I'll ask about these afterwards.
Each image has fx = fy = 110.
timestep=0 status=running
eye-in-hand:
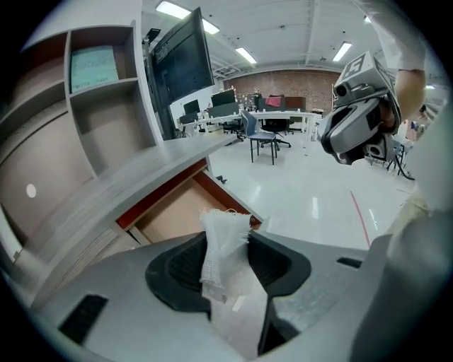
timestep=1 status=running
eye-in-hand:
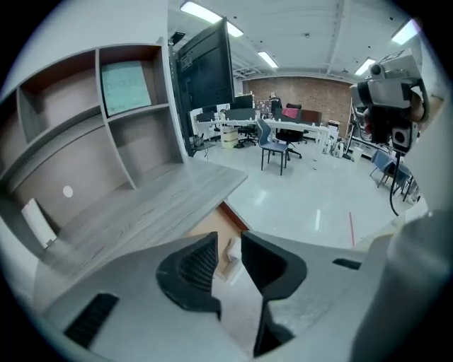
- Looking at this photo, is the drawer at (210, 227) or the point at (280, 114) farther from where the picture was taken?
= point at (280, 114)
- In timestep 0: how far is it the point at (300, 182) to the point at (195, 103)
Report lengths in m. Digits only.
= 2.93
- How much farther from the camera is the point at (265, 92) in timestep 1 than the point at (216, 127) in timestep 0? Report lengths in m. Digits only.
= 0.81
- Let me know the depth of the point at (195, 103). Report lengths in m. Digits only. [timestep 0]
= 2.35
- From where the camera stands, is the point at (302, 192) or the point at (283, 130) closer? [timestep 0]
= point at (302, 192)
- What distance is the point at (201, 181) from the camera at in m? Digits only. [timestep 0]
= 0.27
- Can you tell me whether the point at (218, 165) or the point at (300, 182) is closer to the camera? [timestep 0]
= point at (300, 182)
